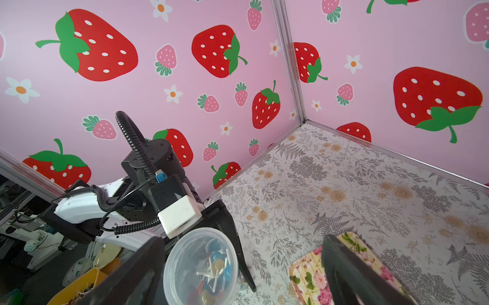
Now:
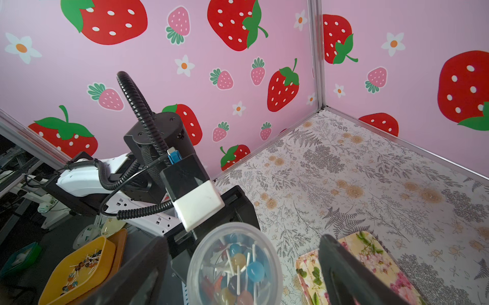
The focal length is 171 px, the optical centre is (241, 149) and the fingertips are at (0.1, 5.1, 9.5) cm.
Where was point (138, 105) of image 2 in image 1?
[130, 135]
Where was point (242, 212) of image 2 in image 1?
[222, 223]
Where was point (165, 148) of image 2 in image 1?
[154, 170]
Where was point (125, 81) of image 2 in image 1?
[121, 118]
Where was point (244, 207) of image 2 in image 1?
[223, 218]
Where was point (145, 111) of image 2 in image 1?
[136, 139]
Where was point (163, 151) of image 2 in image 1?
[152, 173]
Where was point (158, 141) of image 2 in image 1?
[148, 165]
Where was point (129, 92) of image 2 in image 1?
[123, 125]
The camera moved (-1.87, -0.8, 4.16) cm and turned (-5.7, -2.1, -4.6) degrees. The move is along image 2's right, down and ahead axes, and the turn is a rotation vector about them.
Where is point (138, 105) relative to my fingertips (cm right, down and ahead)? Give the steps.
Match in image 1: (130, 135)
Lens distortion: small
With the camera's turn undone = (130, 135) rotated by (5.7, 2.1, 4.6) degrees = (139, 110)
Disparity in y = 110 − 105 = 5 px, too small to triangulate
Depth by eye ≈ 15.3 cm
Right of the camera ≈ -9.2 cm
Down from the camera ≈ -3.7 cm
From the fingertips = (right, down, depth) − fingertips = (-9.2, -3.7, 15.3) − (0.1, 5.1, 9.5) = (-9.3, -8.8, 5.8) cm
If I closed now, would that point be between the fingertips? no
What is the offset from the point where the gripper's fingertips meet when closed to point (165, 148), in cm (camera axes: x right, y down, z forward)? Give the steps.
Match in image 1: (154, 170)
Lens distortion: small
With the camera's turn undone = (154, 170) rotated by (5.7, 2.1, 4.6) degrees = (161, 146)
Disparity in x = 161 − 165 = -4 px, too small to triangulate
Depth by eye ≈ 16.4 cm
Right of the camera = (x − centre x) × depth / focal length = (165 − 241) × 16.4 / 171 = -7.3 cm
Down from the camera = (y − centre y) × depth / focal length = (148 − 149) × 16.4 / 171 = -0.1 cm
From the fingertips = (right, down, depth) − fingertips = (-7.3, -0.1, 16.4) − (0.1, 5.1, 9.5) = (-7.4, -5.2, 6.9) cm
If I closed now, would that point be between the fingertips? no
